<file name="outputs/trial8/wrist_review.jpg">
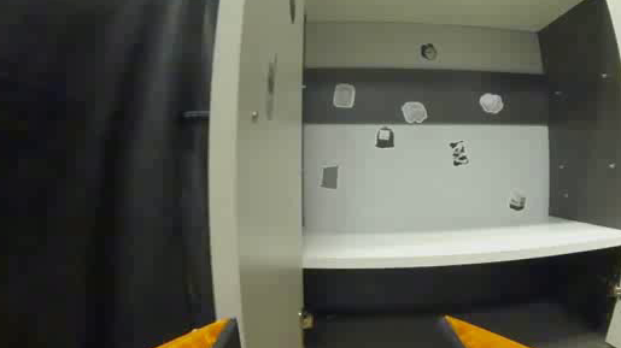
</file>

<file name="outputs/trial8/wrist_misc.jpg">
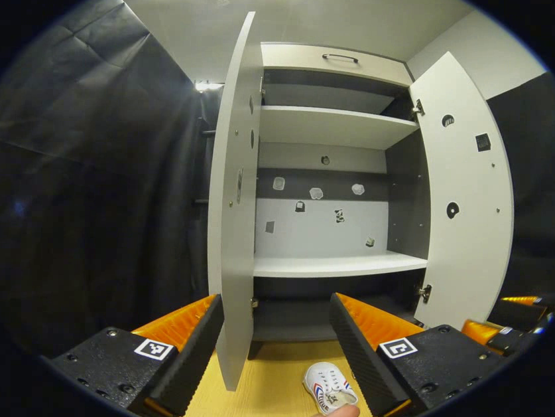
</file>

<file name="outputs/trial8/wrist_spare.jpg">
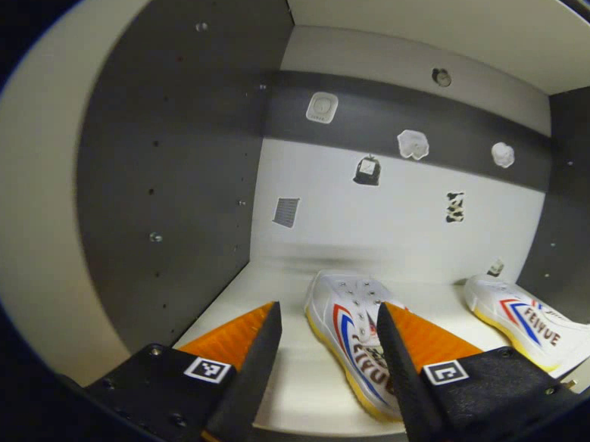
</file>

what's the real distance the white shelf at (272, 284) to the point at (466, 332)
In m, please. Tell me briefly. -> About 0.250 metres, straight-line.
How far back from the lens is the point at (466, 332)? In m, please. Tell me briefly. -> Close to 0.198 metres.
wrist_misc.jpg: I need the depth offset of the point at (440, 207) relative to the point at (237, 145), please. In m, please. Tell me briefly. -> 0.157 metres behind.
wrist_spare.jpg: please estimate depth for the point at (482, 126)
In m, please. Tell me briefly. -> Somewhere near 0.245 metres.
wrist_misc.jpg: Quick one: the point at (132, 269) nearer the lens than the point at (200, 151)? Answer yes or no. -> Yes.
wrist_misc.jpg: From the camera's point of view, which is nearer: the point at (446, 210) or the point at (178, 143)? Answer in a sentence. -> I'd say the point at (446, 210).
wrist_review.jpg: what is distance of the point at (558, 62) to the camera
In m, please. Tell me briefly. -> 0.589 metres or so.
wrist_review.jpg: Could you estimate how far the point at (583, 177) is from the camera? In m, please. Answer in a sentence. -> It's roughly 0.538 metres from the lens.
